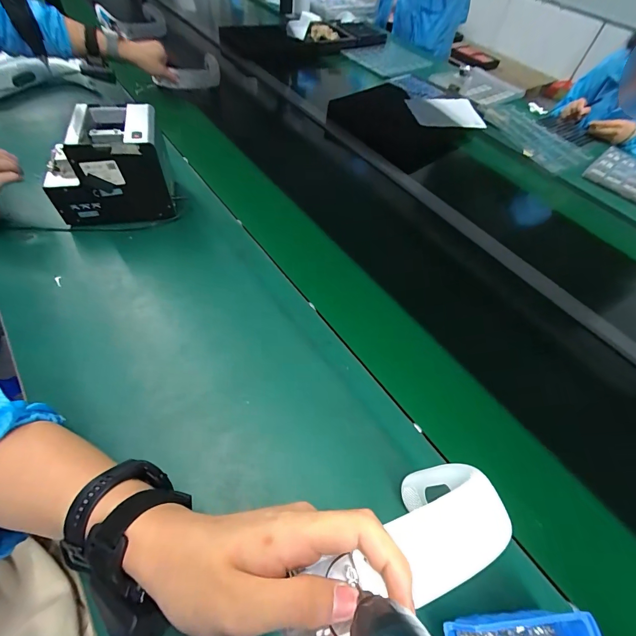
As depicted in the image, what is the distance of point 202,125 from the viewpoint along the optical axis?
2.944 feet

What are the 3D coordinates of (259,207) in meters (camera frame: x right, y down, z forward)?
(-0.150, -0.284, 0.824)

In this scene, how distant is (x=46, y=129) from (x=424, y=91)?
3.730 ft

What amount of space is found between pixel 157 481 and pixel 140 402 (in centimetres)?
19.3

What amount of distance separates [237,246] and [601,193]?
1.094 meters

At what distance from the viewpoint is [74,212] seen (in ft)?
1.815

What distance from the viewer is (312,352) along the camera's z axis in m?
0.491

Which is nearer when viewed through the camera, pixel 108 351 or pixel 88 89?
pixel 108 351

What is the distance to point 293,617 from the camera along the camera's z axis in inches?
6.60

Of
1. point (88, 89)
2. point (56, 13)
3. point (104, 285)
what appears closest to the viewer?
point (104, 285)

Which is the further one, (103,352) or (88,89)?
(88,89)

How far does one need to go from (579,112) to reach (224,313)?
1.561m

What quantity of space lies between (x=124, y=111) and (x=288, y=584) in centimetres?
69.6

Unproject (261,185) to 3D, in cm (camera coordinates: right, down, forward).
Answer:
(-13.7, -32.3, 78.5)

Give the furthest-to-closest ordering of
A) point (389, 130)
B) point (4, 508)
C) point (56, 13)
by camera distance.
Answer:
point (389, 130) → point (56, 13) → point (4, 508)

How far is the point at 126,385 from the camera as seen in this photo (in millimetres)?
450

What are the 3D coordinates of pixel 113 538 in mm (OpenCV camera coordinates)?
(-138, 149, 216)

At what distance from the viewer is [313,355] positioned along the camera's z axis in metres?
0.488

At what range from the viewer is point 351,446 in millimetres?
424

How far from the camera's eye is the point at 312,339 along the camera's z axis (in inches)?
19.72

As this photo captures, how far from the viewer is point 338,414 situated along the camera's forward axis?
17.58 inches

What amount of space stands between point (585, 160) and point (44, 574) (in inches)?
61.90
